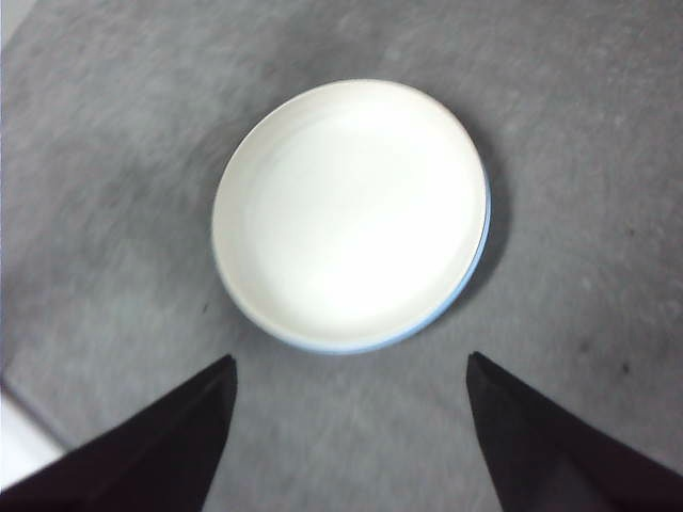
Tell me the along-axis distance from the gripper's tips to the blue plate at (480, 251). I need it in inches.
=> 7.1 inches.
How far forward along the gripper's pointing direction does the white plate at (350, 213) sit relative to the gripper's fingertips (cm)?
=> 24.9 centimetres.
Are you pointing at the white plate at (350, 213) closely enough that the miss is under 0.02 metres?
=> No.
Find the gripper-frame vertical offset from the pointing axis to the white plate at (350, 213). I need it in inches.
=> 1.2 inches down.
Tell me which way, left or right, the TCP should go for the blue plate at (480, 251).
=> Right.
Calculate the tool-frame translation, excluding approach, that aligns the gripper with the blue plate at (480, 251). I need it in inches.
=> 3.2 inches right and 1.4 inches down.
